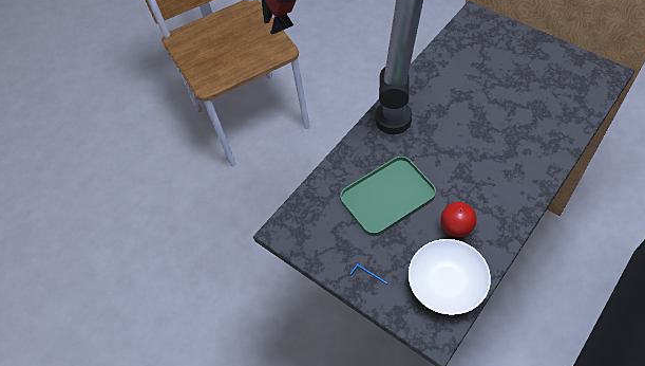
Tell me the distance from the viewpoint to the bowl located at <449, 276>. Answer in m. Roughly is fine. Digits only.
1.2
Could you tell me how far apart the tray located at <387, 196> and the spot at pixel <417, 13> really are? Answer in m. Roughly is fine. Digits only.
0.4
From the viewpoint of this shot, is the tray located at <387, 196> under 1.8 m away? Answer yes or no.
Yes
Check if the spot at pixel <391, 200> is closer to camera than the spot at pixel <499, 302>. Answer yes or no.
Yes
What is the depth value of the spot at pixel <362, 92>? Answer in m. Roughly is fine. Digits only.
2.7
